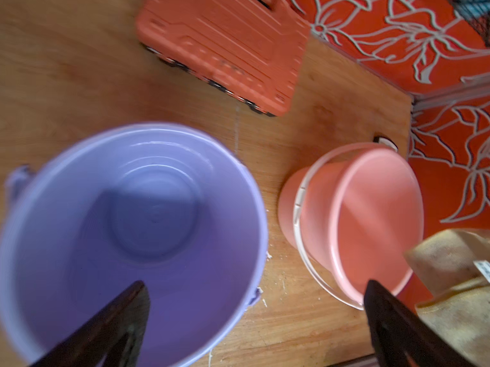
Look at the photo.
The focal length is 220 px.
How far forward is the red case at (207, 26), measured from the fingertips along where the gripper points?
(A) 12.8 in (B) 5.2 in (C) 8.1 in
(A) 12.8 in
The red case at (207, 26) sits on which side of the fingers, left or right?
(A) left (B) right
(A) left
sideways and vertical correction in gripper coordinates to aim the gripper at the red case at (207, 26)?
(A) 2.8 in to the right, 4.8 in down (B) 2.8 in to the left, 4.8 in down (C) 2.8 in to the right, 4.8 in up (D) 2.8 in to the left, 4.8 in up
(D) 2.8 in to the left, 4.8 in up
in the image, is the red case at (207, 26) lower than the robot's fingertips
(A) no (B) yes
(A) no
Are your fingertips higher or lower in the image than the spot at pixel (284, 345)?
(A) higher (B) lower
(A) higher
